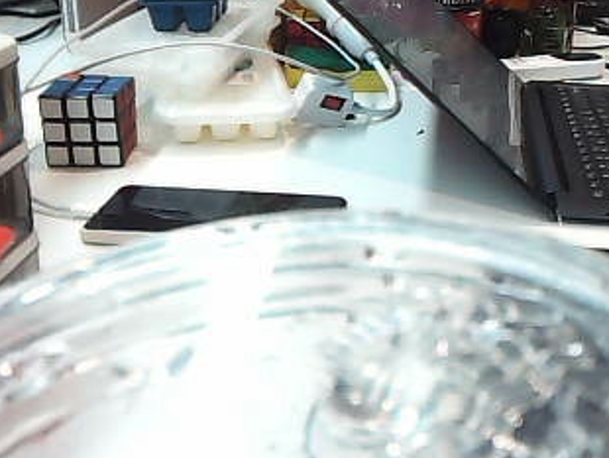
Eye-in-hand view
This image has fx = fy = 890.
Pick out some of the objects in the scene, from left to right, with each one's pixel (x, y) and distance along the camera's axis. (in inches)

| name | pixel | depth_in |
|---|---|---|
| rubik's cube | [87, 120] | 26.5 |
| black smartphone | [134, 211] | 23.5 |
| white egg tray | [256, 103] | 29.5 |

